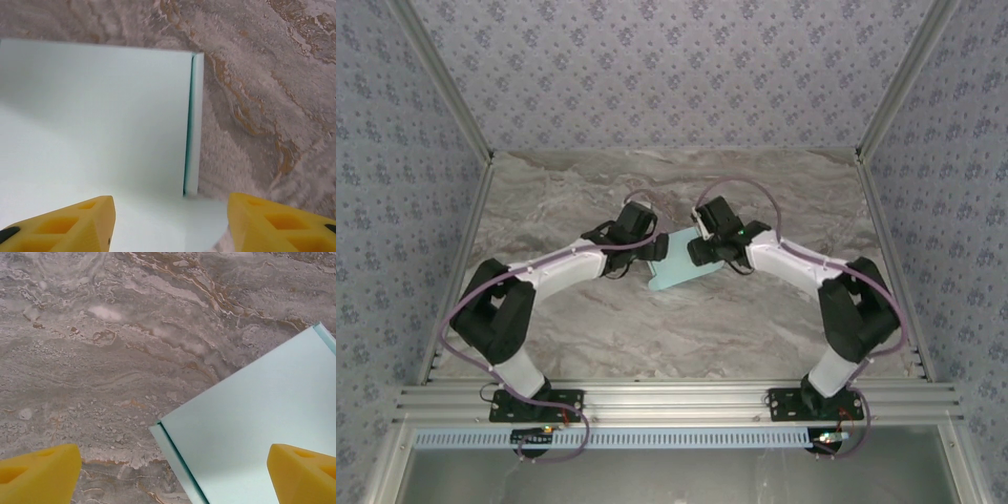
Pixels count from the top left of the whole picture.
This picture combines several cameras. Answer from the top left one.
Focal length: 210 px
how far do I still have to push forward to be even with the paper box at [94, 121]
Use millimeters. Digits only. 56
Where does the paper box at [94, 121] sit, left or right, with respect to the gripper? left
vertical gripper-frame offset to the paper box at [94, 121]? Use millimeters. up by 16
